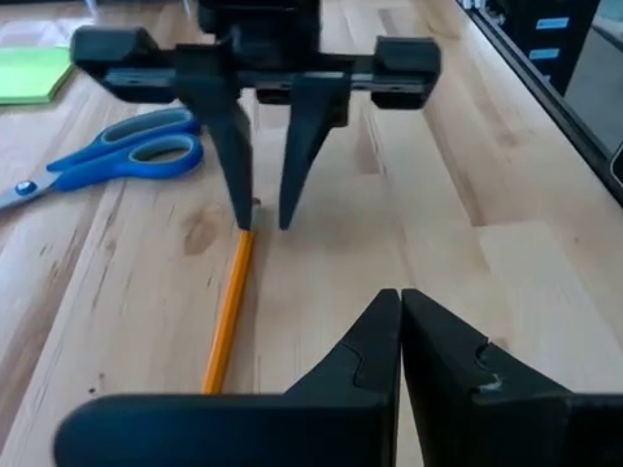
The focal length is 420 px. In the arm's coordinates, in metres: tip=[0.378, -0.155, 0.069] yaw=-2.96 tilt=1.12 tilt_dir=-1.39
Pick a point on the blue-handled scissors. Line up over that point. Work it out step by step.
Blue-handled scissors: pixel (160, 131)
Going straight down, the gripper lands at: (396, 428)
Offset right in the image ≈ -0.155 m
Offset up in the image ≈ 0.192 m
Image right, in the arm's axes = (cos(yaw), sin(yaw)) = (cos(-2.96), sin(-2.96)) = (-0.984, -0.181)
Image up, in the arm's axes = (-sin(yaw), cos(yaw)) = (0.181, -0.984)
Move = offset right * image right + offset up * image up = -0.155 * (-0.984, -0.181) + 0.192 * (0.181, -0.984) = (0.187, -0.161) m
Goal = tip + move = (0.378, -0.155) + (0.187, -0.161) = (0.565, -0.316) m
Length of the move = sqrt(0.187^2 + (-0.161)^2) = 0.247 m
Already lined up (within 0.02 m)? 0.247 >= 0.02, so no
